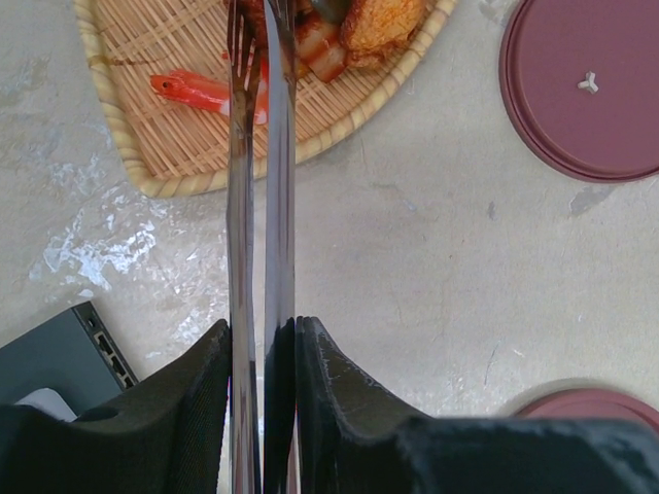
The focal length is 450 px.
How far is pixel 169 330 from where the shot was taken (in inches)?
10.51

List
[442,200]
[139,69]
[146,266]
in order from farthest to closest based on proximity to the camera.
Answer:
[442,200] → [146,266] → [139,69]

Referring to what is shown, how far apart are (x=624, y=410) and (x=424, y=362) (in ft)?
0.444

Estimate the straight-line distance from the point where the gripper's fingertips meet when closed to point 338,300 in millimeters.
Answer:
136

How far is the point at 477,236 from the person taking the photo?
0.955ft

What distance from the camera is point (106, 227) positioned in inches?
10.24

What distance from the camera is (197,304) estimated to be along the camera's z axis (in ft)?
0.882

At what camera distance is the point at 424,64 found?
0.930ft

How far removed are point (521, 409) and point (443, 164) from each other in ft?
0.547

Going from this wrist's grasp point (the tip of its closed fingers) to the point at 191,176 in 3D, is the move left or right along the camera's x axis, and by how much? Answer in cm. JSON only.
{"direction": "left", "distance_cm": 5.4}

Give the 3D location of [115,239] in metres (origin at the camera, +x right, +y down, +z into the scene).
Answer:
(-0.131, -0.005, 0.261)

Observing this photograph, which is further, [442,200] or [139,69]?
[442,200]

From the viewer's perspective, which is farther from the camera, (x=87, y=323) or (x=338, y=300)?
(x=338, y=300)

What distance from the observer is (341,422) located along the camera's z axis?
0.068 meters

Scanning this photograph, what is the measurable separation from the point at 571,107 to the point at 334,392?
0.893 feet

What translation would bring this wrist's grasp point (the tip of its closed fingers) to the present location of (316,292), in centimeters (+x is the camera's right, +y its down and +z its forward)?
(1.1, 0.3, 13.1)

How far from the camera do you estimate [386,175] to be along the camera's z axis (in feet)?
0.926

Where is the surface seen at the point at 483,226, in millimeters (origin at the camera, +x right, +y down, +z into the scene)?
(97, -13, 291)

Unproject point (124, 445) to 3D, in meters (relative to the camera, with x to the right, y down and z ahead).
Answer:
(-0.021, 0.020, 0.043)

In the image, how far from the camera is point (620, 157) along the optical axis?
290 mm

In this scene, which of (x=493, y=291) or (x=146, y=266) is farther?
(x=493, y=291)

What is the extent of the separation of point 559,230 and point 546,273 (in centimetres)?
2.9

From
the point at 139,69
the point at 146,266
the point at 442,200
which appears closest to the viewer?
the point at 139,69

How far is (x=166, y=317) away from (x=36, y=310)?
7.9cm

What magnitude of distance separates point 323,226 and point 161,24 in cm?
15.1

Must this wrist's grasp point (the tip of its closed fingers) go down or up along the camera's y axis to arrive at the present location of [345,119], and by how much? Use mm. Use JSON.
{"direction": "up", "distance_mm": 97}

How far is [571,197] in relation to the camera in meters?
0.299
